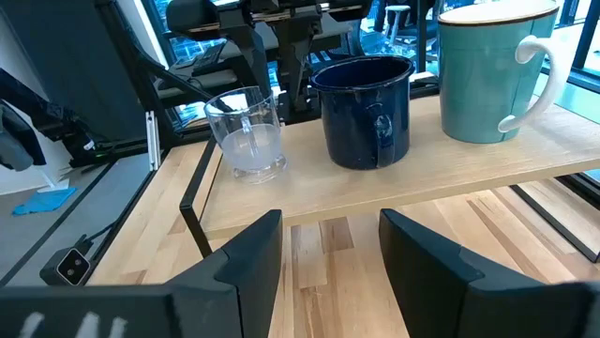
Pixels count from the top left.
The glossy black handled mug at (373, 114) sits 267 mm from the camera.
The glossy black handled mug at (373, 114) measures 82 mm across.
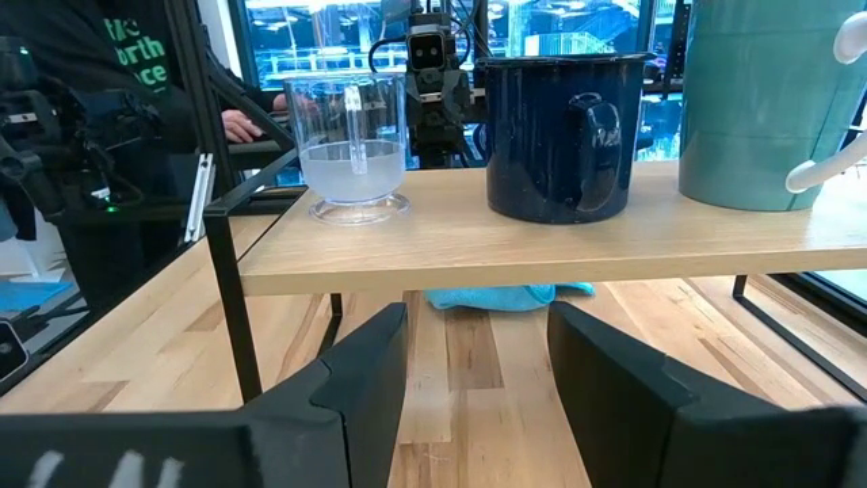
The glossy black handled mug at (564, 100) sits 220 mm from the camera.
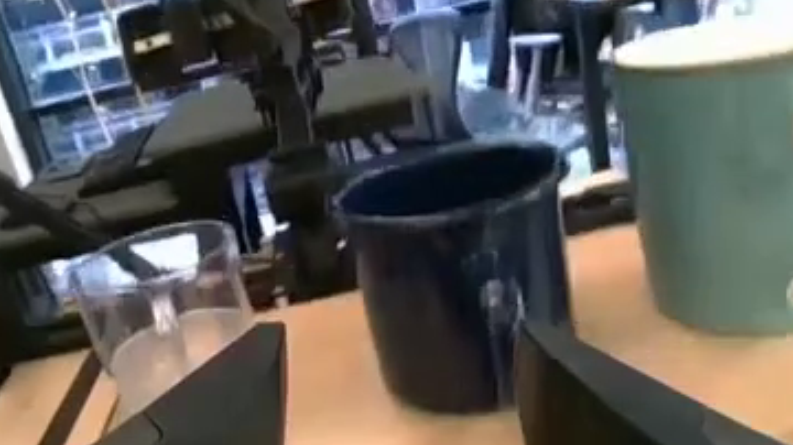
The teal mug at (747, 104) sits 257 mm from the camera.
